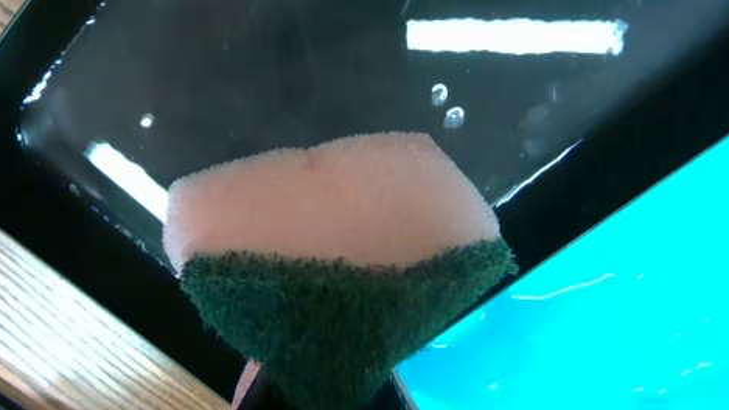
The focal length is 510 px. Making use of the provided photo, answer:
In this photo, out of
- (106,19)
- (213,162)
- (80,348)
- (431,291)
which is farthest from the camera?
(80,348)

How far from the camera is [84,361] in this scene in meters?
0.260

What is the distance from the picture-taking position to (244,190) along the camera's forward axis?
0.248ft

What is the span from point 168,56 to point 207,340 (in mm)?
127

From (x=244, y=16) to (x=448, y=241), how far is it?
14.8 cm

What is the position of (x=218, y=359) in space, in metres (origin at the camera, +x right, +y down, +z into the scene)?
(-0.067, 0.070, 0.227)

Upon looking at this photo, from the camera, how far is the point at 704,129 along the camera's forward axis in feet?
0.585

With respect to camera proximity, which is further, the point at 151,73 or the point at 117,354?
the point at 117,354

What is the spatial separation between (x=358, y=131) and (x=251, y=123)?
0.145ft

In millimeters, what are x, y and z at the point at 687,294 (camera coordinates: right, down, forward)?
(147, 41, 245)

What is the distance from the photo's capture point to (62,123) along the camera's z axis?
7.83 inches

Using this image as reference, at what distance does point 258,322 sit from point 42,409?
28.2 cm

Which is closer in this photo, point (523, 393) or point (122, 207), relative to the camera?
point (122, 207)

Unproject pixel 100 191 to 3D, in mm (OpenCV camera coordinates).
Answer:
(-117, -6, 213)

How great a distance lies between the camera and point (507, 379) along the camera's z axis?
26.6 centimetres

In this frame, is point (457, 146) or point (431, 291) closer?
point (431, 291)

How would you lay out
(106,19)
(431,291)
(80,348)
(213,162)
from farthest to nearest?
(80,348)
(213,162)
(106,19)
(431,291)

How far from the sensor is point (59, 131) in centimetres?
20.0

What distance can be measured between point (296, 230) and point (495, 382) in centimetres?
22.8

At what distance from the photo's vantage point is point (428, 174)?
8.3cm

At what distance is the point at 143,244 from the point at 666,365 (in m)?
0.259

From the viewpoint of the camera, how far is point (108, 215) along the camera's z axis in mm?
218

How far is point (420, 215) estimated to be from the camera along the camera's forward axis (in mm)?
76
